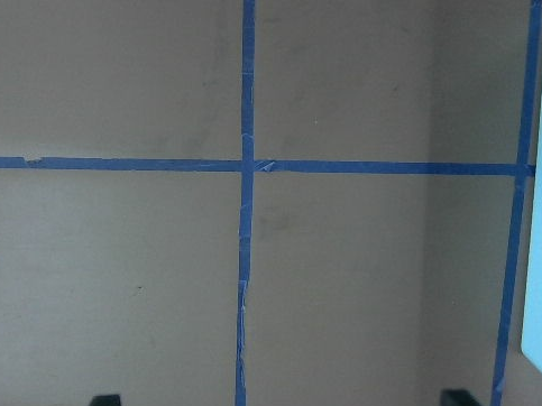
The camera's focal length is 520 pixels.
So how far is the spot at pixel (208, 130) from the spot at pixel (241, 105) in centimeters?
3.5 cm
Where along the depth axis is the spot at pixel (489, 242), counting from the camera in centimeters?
47.3 cm
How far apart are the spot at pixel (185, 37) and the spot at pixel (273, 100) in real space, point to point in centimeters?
8.9 cm
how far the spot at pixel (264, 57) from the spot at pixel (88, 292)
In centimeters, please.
25.5 cm
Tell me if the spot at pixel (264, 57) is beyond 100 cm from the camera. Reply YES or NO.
NO
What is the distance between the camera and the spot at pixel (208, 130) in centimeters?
44.2 cm
